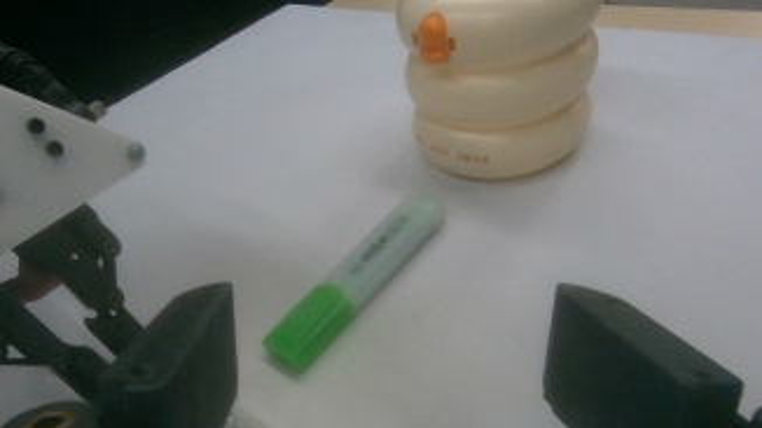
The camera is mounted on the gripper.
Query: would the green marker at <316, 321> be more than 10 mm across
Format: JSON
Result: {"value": true}
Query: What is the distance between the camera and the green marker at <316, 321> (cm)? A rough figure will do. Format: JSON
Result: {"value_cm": 23}
